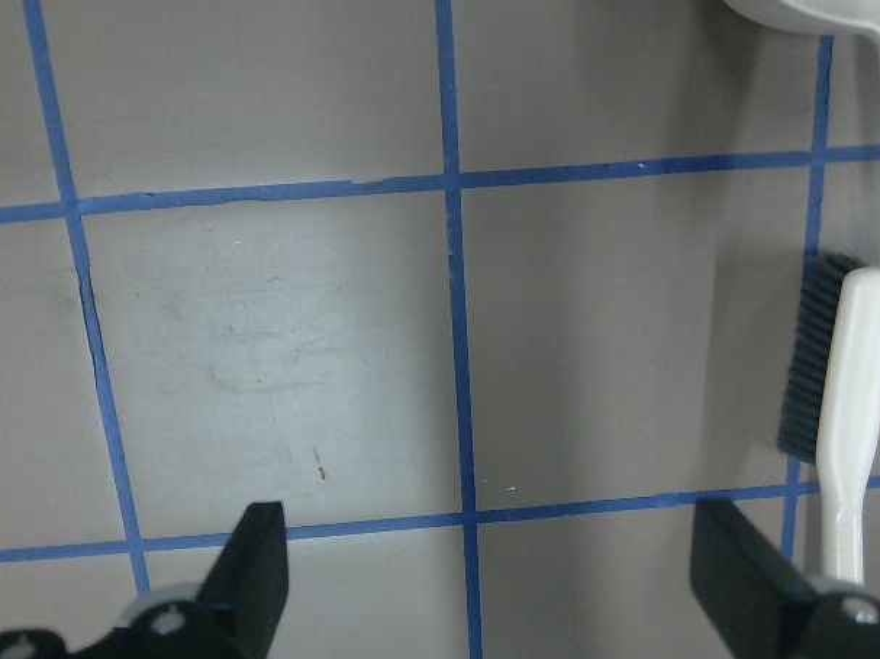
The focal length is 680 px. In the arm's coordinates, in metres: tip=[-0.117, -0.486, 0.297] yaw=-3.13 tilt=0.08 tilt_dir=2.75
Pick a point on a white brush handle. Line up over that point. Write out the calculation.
White brush handle: pixel (861, 339)
Where the gripper would land: (436, 299)
Error right in the picture ≈ 0.260 m
Error up in the picture ≈ -0.023 m
Picture right, in the arm's axes = (cos(yaw), sin(yaw)) = (cos(-3.13), sin(-3.13)) = (-1.000, -0.012)
Picture up, in the arm's axes = (-sin(yaw), cos(yaw)) = (0.012, -1.000)
Move = error right × picture right + error up × picture up = 0.260 × (-1.000, -0.012) + (-0.023) × (0.012, -1.000) = (-0.260, 0.020) m
New position = tip + move = (-0.117, -0.486) + (-0.260, 0.020) = (-0.377, -0.466) m
Length of the move = √((-0.260)² + 0.020²) = 0.261 m
Lined up before moving (within 0.02 m)? 0.261 ≥ 0.02, so no
